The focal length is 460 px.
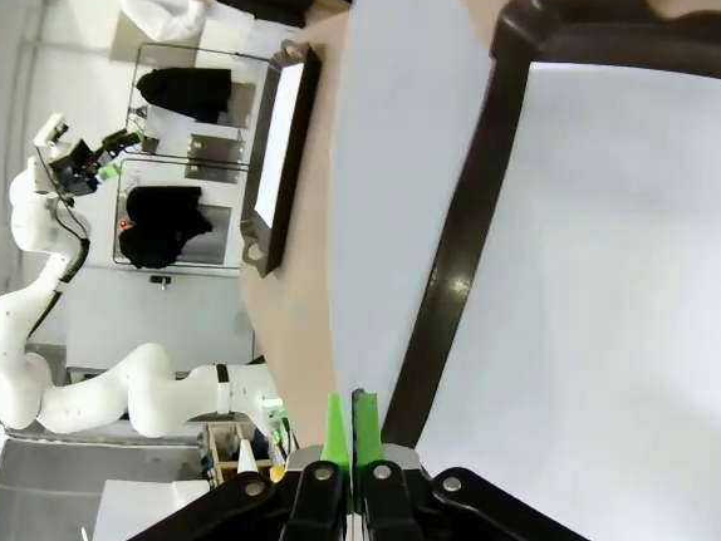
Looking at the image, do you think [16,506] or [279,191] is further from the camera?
[16,506]

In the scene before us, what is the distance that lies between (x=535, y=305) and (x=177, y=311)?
5.06 meters

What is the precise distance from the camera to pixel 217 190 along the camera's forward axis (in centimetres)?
455.1

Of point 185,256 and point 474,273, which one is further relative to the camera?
point 185,256

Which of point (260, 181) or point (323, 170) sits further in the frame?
point (260, 181)

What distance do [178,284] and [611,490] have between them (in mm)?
5068

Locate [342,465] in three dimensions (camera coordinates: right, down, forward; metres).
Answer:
(-0.005, 0.052, 0.113)

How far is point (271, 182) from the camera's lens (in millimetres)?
825

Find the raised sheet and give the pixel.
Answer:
(398,158)

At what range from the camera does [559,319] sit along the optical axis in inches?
8.96

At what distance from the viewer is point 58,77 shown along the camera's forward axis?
3433mm

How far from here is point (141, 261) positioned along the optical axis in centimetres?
429.6

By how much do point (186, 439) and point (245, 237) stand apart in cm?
366.0

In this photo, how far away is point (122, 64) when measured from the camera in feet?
11.95

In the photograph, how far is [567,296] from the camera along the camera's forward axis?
225mm

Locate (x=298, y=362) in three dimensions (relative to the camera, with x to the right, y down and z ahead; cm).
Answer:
(-8.7, 12.9, 62.7)

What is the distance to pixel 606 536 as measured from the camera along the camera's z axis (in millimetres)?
174

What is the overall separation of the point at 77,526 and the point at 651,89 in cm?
409.7
